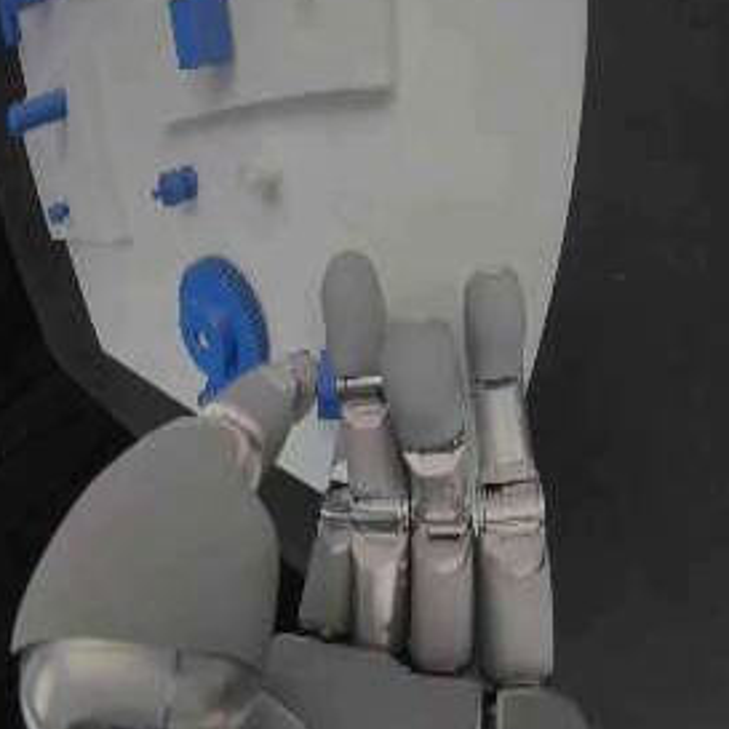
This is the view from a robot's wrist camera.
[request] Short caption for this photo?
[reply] Robot hand reaching over blue parts on a table
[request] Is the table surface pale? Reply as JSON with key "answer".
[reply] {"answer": "yes"}
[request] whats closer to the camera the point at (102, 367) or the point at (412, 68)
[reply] The point at (412, 68).
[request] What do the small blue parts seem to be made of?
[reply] Plastic
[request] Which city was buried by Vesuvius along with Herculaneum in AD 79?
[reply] Pompeii was buried along with Herculaneum when Vesuvius erupted in AD 79.
